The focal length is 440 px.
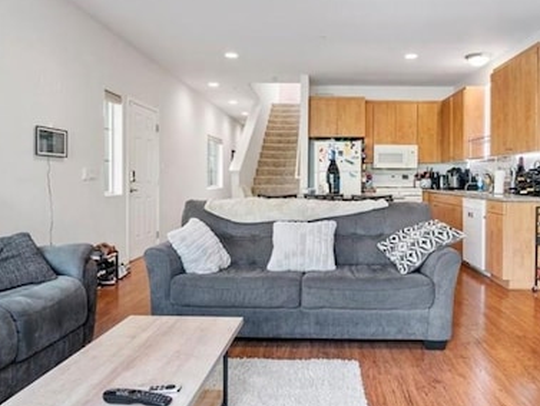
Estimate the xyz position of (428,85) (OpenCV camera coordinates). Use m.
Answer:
(2.70, -1.99, 7.16)

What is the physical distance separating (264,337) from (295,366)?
1.52 feet

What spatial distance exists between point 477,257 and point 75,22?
4823 millimetres

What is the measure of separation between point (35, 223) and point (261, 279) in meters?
2.10

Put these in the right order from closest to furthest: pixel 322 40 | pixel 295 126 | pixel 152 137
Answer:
1. pixel 322 40
2. pixel 152 137
3. pixel 295 126

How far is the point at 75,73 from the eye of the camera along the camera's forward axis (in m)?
4.46

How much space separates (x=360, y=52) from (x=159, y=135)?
3.19 meters

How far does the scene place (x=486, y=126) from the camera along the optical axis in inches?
218

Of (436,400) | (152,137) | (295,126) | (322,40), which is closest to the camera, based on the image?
(436,400)

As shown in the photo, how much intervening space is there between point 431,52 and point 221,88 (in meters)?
4.18

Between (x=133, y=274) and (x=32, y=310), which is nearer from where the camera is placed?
(x=32, y=310)

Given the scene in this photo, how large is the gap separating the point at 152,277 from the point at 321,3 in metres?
2.76

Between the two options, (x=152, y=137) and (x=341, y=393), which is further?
(x=152, y=137)

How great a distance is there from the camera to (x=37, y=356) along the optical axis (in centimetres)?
242

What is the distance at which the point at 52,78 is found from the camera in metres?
4.10

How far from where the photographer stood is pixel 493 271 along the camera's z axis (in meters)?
4.41

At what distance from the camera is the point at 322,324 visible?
289 centimetres

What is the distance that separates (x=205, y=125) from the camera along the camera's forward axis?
9.52 m

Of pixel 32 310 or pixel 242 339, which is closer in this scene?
pixel 32 310

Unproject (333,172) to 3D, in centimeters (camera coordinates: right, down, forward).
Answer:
(100, -48, 683)

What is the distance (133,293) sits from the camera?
14.5 ft

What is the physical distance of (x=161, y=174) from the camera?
270 inches

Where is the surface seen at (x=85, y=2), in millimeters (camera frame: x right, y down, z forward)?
(-1698, -1876, 4264)
